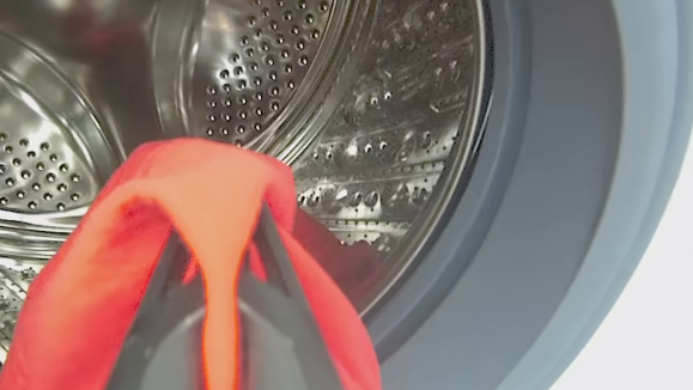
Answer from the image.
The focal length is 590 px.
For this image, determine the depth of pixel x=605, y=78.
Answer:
Pixel x=605, y=78 sits about 22.1 cm away.
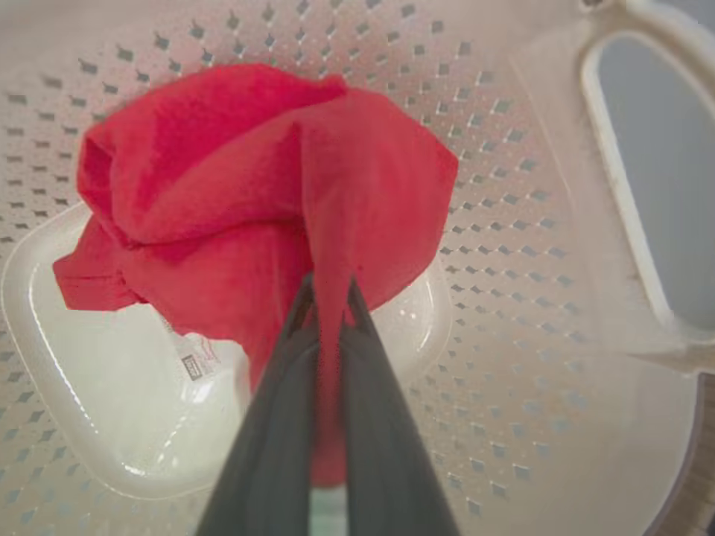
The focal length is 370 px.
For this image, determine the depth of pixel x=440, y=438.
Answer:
Pixel x=440, y=438 sits about 21.1 cm away.
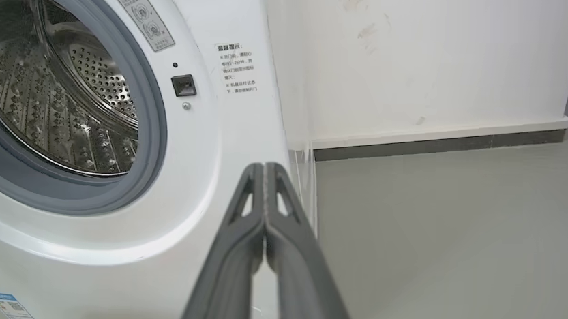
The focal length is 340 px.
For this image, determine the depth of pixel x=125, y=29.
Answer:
Pixel x=125, y=29 sits about 32.1 cm away.
